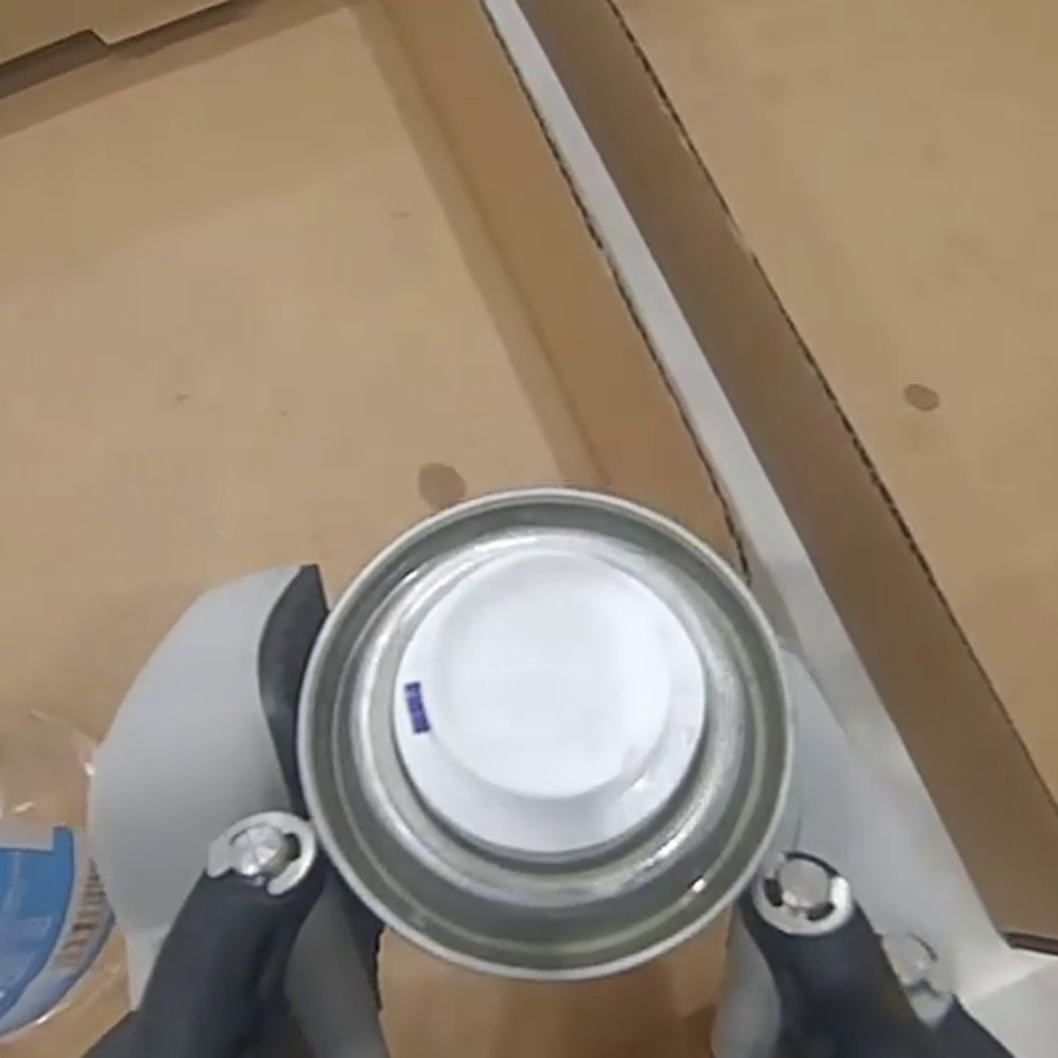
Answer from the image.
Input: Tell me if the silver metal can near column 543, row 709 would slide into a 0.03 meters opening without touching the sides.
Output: No
